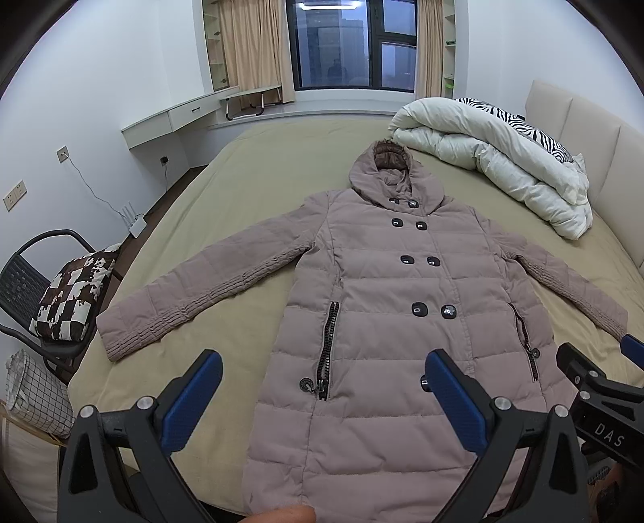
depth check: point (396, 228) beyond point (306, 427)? yes
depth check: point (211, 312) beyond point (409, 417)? yes
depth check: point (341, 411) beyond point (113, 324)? no
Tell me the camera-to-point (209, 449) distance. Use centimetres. 23.3
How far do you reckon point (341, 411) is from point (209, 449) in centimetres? 17.8
